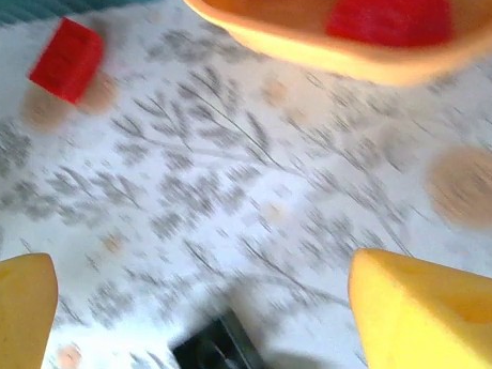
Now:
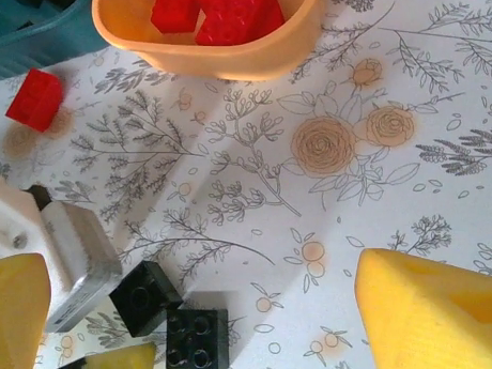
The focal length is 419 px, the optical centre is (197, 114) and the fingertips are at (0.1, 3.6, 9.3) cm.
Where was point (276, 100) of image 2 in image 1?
[408, 113]
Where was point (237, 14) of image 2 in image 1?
[394, 1]
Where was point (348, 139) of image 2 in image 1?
out of view
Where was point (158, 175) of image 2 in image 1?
[233, 189]
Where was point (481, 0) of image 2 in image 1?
out of view
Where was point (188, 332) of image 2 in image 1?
out of view
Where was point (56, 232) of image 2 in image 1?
out of view
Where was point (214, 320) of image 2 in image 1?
out of view
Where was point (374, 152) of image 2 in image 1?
out of view
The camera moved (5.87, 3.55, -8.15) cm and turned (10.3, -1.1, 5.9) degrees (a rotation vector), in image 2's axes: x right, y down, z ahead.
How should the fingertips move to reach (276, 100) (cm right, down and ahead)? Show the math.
Same point in image 1: (408, 113)
Lens distortion: small
Without the rotation = (408, 113) rotated by (-10.3, 1.1, -5.9) degrees = (423, 167)
Parallax in x = 423 - 276 = 147 px
Pixels from centre = 423 - 197 = 226 px
Depth = (focal length × move right - pixels from centre × move ahead) / parallax = (419 × 5.87 - 226 × (-8.15)) / 147 = (2459.53 - (-1841.9)) / 147 = 4301.43 / 147 = 29.3 cm
Right of the camera = (x - centre x) × depth / focal length = (276 - 197) × 29.3 / 419 = 5.5 cm
Down from the camera = (y - centre y) × depth / focal length = (100 - 114) × 29.3 / 419 = -1.0 cm
Offset = (right, down, depth) - fingertips = (5.5, -1.0, 29.3) - (0.1, 3.6, 9.3) = (5.4, -4.6, 20.0) cm
Would closing now pinch that exact spot? no
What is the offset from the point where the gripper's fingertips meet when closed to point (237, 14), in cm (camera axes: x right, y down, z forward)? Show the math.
Same point in image 1: (394, 1)
Lens distortion: small
Without the rotation = (394, 1) rotated by (-10.3, 1.1, -5.9) degrees = (388, 59)
Parallax in x = 388 - 237 = 151 px
Pixels from centre = 388 - 197 = 191 px
Depth = (focal length × move right - pixels from centre × move ahead) / parallax = (419 × 5.87 - 191 × (-8.15)) / 151 = (2459.53 - (-1556.65)) / 151 = 4016.18 / 151 = 26.6 cm
Right of the camera = (x - centre x) × depth / focal length = (237 - 197) × 26.6 / 419 = 2.5 cm
Down from the camera = (y - centre y) × depth / focal length = (14 - 114) × 26.6 / 419 = -6.3 cm
Offset = (right, down, depth) - fingertips = (2.5, -6.3, 26.6) - (0.1, 3.6, 9.3) = (2.4, -9.9, 17.3) cm
Would closing now pinch that exact spot? no
